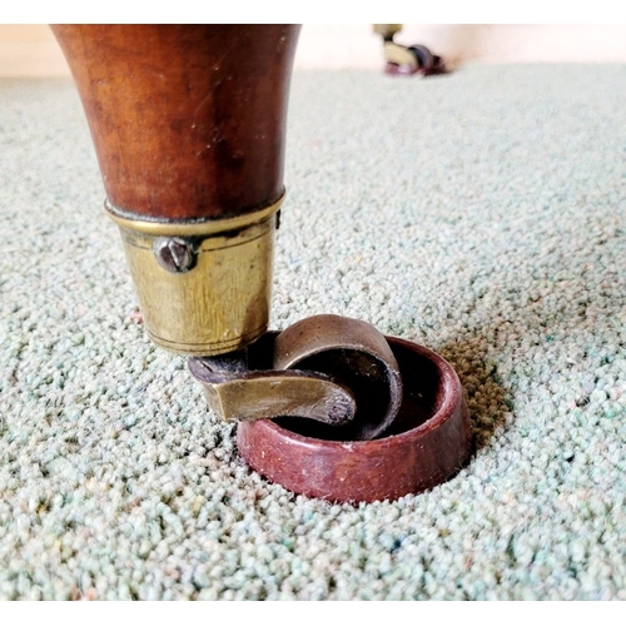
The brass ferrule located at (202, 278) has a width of 3.3 centimetres.
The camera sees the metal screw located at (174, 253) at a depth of 22.8 centimetres.
